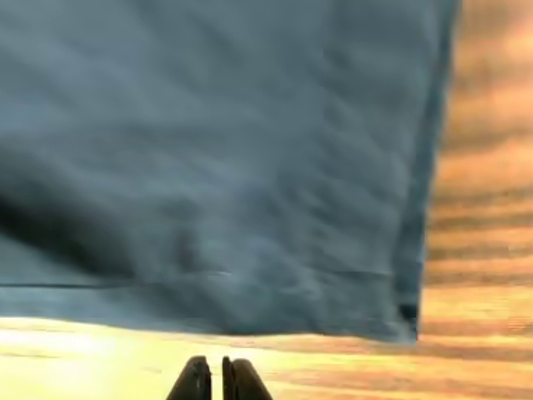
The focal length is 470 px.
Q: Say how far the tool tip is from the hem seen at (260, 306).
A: 2.1 centimetres.
